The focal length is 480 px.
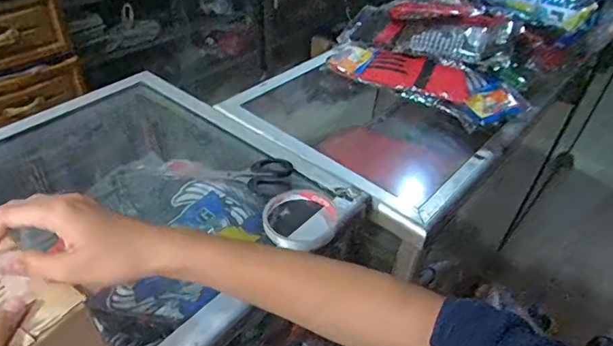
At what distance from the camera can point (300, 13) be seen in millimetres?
2424

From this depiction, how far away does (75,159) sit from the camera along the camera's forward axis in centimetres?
187.4

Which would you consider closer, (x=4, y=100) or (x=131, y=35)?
(x=4, y=100)

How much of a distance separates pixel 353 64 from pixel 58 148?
1.431 metres

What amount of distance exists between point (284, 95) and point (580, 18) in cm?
56.0

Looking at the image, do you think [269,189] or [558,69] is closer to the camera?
[269,189]

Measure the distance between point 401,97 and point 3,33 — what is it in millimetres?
1220

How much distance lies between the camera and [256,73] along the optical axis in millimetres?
2392

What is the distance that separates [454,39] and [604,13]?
14.24 inches

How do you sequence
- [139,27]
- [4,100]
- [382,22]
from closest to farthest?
[382,22], [4,100], [139,27]

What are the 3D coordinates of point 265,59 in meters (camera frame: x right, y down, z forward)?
(-0.208, -0.578, 2.423)

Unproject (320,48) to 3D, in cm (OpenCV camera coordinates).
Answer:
(7.7, -70.0, 267.6)

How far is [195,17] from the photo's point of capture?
6.967 feet

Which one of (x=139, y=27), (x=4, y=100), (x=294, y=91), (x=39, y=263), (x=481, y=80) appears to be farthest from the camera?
(x=139, y=27)

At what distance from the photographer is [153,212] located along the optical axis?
63.4 cm

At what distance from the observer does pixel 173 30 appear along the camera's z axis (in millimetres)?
2049

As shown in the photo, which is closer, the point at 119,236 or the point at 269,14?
the point at 119,236

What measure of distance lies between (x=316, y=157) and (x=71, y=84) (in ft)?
4.040

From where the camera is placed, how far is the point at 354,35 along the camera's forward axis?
2.930 feet

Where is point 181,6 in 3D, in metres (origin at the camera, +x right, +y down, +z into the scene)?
(-0.540, -0.721, 2.062)

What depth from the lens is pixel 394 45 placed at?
0.819m

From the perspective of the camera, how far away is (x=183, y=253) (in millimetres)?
352

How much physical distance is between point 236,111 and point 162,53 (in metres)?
1.532
